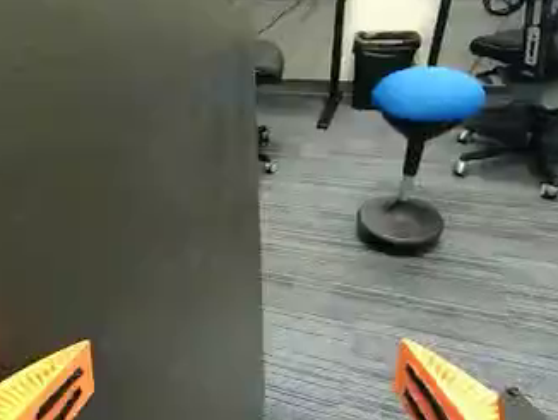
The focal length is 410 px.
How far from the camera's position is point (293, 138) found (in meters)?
2.465

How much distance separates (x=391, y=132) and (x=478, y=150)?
0.459 m

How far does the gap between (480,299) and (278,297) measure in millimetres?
665

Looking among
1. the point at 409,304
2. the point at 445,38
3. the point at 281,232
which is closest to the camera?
the point at 409,304

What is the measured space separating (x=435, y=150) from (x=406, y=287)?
109.8 cm

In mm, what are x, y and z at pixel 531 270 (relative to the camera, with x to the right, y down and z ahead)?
(883, 218, 1524)

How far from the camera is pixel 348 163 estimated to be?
7.203 ft

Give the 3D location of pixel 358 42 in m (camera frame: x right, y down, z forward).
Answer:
(0.455, -0.981, 2.622)

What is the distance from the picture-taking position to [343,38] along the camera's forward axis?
2.655m

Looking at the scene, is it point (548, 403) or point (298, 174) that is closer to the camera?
point (548, 403)

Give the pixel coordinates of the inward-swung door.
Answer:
[14,88]

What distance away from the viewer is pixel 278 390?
1099 mm

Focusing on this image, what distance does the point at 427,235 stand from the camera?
60.78 inches

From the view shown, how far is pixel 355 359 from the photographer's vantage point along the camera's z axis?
3.916 ft

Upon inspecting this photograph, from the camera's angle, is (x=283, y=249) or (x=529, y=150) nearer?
(x=283, y=249)

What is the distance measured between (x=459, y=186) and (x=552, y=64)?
1.824 feet

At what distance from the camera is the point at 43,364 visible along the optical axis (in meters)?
0.142

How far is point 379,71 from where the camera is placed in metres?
2.656
